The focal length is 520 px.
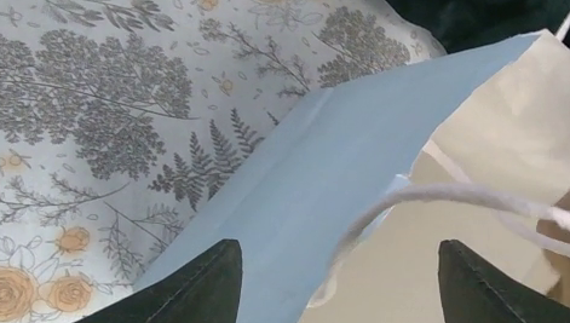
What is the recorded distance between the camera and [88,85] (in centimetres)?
39.4

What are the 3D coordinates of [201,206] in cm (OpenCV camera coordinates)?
(-6.5, 3.6, 42.4)

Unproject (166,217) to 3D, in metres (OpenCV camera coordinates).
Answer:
(-0.090, 0.044, 0.416)

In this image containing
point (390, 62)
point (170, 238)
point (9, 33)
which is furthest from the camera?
point (390, 62)

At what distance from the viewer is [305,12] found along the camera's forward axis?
1.456 feet

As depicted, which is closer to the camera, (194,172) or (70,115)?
(70,115)

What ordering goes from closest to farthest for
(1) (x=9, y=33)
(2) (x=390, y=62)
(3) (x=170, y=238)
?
(1) (x=9, y=33) → (3) (x=170, y=238) → (2) (x=390, y=62)

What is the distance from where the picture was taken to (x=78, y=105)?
1.288 feet

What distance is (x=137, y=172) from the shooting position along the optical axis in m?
0.408

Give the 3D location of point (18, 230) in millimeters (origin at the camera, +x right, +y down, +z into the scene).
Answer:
(-184, 49, 385)

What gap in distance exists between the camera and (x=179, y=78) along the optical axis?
1.359 ft

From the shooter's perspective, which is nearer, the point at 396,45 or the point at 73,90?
the point at 73,90

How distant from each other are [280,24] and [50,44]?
0.557 ft

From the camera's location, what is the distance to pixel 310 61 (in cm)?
44.7

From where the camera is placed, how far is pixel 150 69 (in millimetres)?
407

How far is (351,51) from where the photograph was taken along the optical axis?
1.504 ft

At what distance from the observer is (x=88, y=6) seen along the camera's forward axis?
39.2 centimetres

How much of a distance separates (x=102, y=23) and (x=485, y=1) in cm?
29.1

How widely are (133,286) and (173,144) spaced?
4.41 inches

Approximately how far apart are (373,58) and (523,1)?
0.440 feet

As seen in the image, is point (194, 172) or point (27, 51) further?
point (194, 172)

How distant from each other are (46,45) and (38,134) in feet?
0.205

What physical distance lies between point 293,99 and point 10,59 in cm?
20.5
